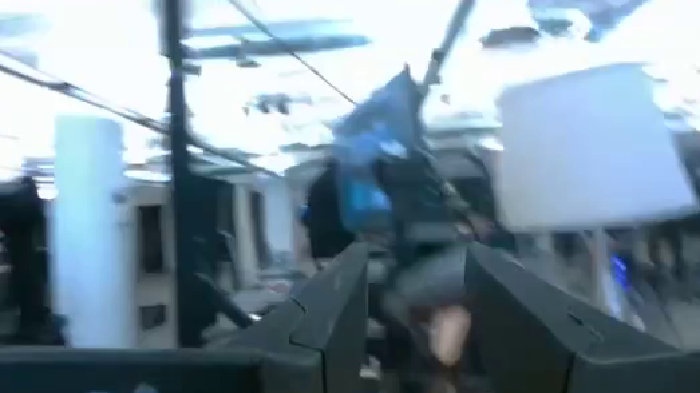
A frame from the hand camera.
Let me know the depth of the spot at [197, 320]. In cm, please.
Roughly 72 centimetres from the viewpoint.
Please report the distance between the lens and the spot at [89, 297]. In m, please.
3.82 metres, roughly.
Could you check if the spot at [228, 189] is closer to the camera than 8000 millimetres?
yes
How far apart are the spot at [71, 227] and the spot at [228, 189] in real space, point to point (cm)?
It comes to 131 centimetres.
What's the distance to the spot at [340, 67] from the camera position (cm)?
402 centimetres.
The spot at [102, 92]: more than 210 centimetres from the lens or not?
yes
